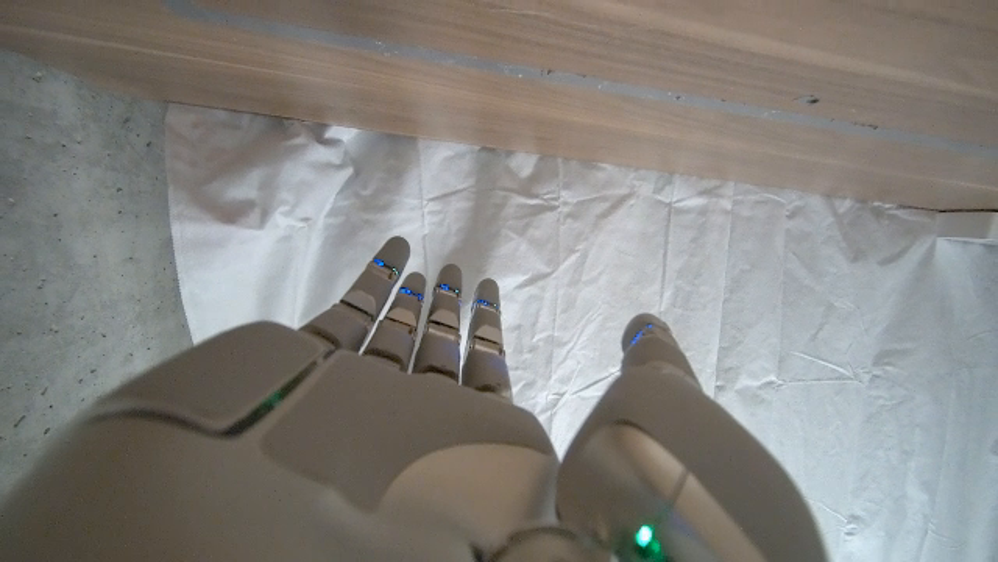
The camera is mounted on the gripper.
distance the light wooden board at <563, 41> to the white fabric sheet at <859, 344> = 813 mm
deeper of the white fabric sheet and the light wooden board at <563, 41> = The white fabric sheet
